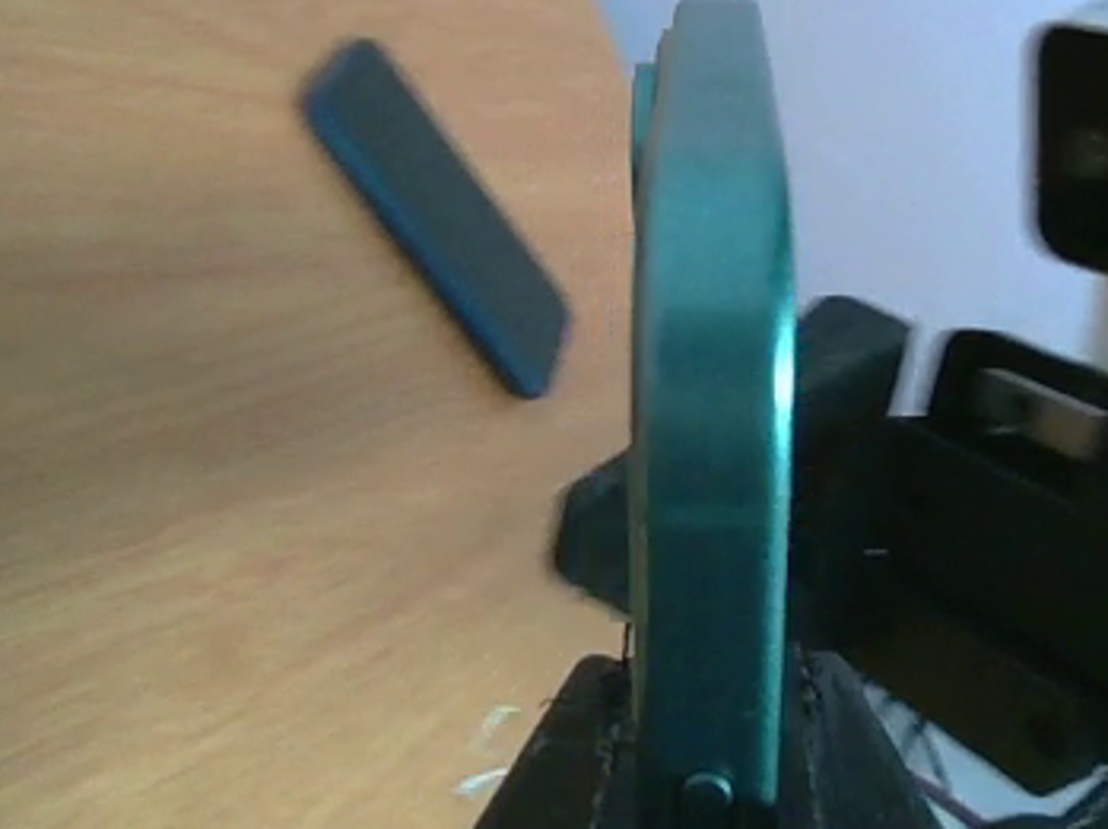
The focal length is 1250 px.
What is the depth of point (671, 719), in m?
0.072
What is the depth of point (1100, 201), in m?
0.198
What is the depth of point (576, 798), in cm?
6.9
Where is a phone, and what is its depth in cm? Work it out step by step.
Pixel: (369, 119)
Edge pixels: (328, 64), (554, 371)
Size in the image = √((554 − 328)² + (371 − 64)²) = 381 px
Real size ≈ 14.9 cm
Depth = focal length × real size ÷ size in the image = 1250 × 14.9 ÷ 381 = 48.9 cm
